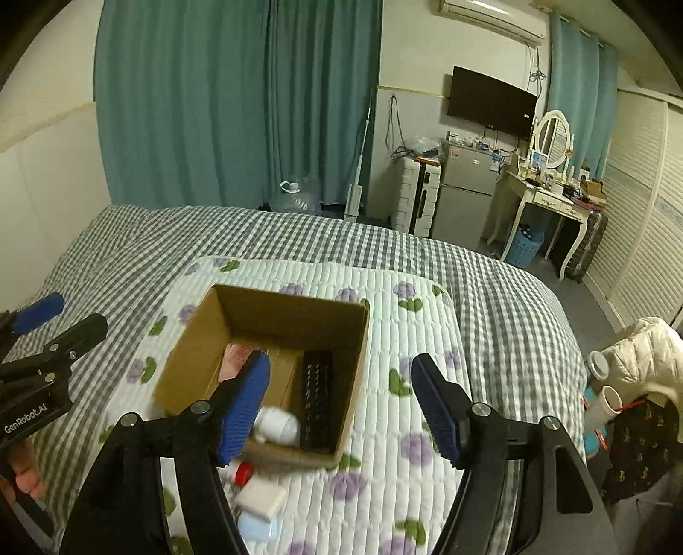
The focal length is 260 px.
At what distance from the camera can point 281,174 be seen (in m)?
2.222

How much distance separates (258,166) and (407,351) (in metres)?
2.114

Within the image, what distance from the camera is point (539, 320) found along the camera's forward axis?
0.377m

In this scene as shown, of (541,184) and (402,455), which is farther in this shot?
(541,184)

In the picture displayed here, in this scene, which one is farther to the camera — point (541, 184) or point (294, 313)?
point (541, 184)

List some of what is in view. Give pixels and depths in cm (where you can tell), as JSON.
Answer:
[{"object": "open cardboard box", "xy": [359, 342]}, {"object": "white bottle", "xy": [278, 423], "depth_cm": 27.9}, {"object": "white jacket", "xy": [645, 354]}, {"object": "red cap", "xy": [243, 472], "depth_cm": 24.3}, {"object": "white block", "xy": [261, 498], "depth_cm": 22.3}, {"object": "black remote", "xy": [317, 397], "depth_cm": 31.0}]

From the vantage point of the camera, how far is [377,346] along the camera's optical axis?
402 mm

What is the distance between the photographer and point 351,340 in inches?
14.38

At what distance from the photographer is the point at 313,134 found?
1.963m

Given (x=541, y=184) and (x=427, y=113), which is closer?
(x=541, y=184)

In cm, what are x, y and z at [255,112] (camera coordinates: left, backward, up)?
(69.9, -170.4, 141.4)

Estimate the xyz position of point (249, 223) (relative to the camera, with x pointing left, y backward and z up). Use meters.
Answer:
(0.237, -0.630, 0.161)

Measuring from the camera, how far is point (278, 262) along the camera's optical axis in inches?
20.58

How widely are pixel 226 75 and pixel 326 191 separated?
1342 mm

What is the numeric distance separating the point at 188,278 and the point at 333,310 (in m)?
0.340

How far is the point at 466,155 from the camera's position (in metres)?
1.488

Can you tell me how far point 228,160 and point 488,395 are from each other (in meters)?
1.891

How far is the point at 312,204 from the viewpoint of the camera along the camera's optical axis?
1803 millimetres
